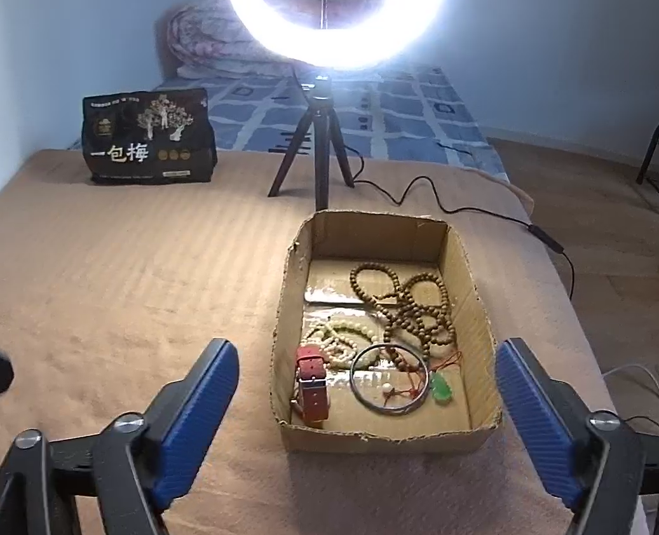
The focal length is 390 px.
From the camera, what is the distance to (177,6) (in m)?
1.057

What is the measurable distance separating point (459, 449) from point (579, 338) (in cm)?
23.6

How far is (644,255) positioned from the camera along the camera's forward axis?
1036mm

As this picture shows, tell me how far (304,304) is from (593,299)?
891mm

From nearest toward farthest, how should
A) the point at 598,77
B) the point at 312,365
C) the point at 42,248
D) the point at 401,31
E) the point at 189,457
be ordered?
the point at 189,457 → the point at 312,365 → the point at 401,31 → the point at 42,248 → the point at 598,77

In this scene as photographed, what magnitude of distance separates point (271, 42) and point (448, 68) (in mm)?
1377

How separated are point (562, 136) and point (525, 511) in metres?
1.904

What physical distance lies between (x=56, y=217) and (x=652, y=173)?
2.417 m

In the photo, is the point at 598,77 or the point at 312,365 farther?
the point at 598,77

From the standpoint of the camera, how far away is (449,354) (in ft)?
1.200

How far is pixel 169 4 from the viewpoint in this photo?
3.408 ft

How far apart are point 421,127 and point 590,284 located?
66.1cm

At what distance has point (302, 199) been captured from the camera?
579mm

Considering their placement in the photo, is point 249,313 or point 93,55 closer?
point 249,313

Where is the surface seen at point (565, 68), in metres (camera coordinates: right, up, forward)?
(1.084, 0.915, 1.396)

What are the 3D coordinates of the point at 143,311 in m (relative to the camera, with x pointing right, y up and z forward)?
(-0.207, -0.051, 0.397)

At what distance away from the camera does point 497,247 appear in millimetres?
512

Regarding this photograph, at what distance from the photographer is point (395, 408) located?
12.40 inches

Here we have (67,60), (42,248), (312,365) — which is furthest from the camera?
(67,60)

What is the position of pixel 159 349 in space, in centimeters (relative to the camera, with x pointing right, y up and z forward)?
(-17.1, -8.4, 36.2)

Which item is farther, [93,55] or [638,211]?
[638,211]

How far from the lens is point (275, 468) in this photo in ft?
0.925

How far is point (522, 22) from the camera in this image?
1.307 meters
